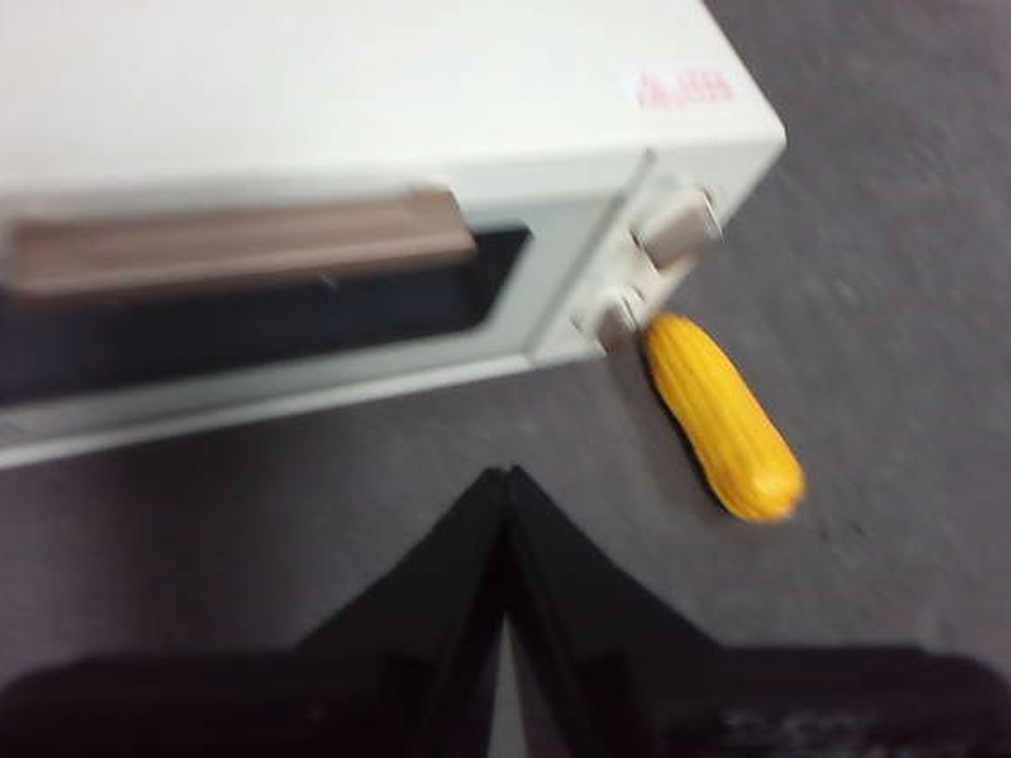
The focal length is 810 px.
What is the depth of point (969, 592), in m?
0.478
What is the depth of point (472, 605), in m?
0.091
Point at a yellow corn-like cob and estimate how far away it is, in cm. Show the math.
Location: (752, 471)
Endpoints: (689, 438), (753, 396)
Size in pixels = √((753 − 689)² + (438 − 396)²) = 77 px
Actual size ≈ 4.3 cm
Depth = focal length × actual size ÷ size in pixels = 810 × 4.3 ÷ 77 = 45.2 cm
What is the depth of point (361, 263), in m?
0.263
